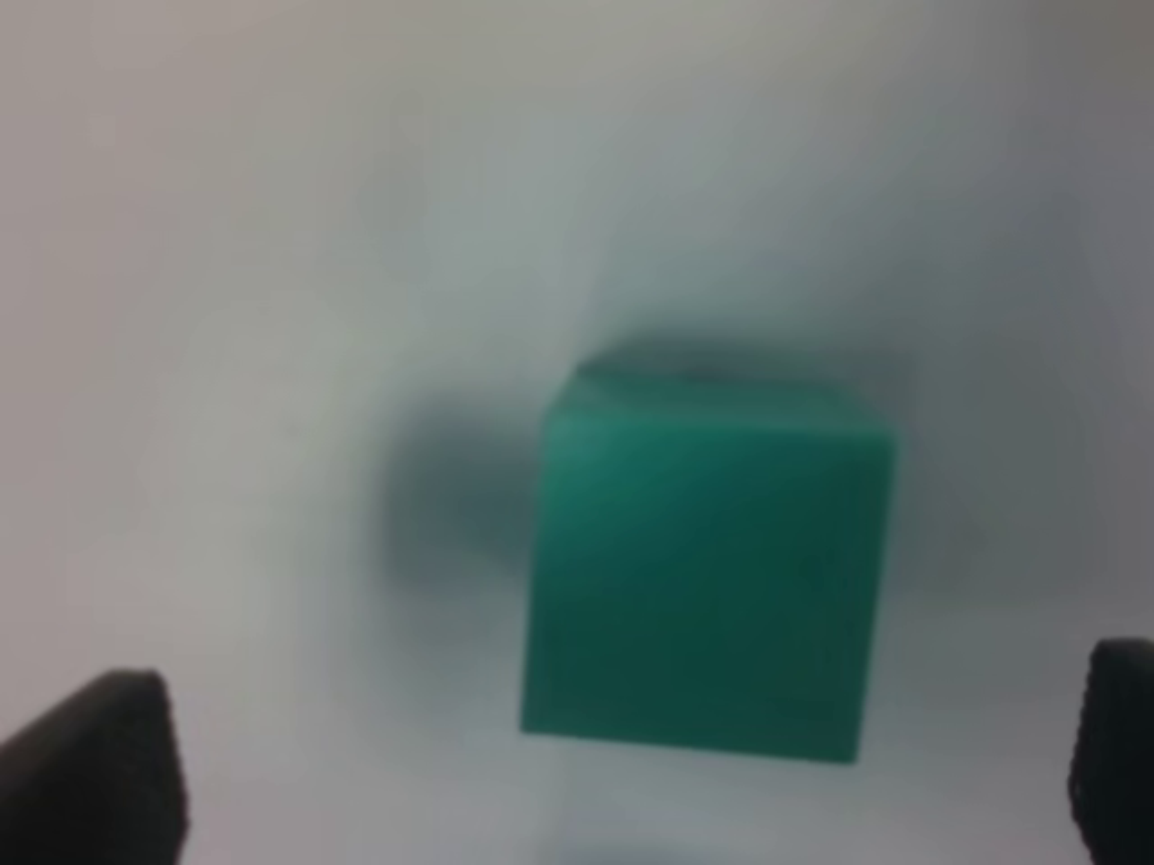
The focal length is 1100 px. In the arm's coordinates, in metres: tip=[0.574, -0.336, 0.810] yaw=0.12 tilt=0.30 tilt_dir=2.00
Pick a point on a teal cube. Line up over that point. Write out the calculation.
Teal cube: at (704, 568)
Going straight down, the gripper lands at: (605, 692)
Gap right in the picture ≈ 0.011 m
Gap up in the picture ≈ 0.015 m
Picture right, in the arm's axes = (cos(yaw), sin(yaw)) = (cos(0.12), sin(0.12)) = (0.993, 0.120)
Picture up, in the arm's axes = (-sin(yaw), cos(yaw)) = (-0.120, 0.993)
Move = gap right × picture right + gap up × picture up = 0.011 × (0.993, 0.120) + 0.015 × (-0.120, 0.993) = (0.009, 0.016) m
Target = tip + move = (0.574, -0.336) + (0.009, 0.016) = (0.583, -0.320) m
Distance to move = √(0.009² + 0.016²) = 0.018 m
Lined up to begin with (within 0.02 m)? 0.018 < 0.02, so yes
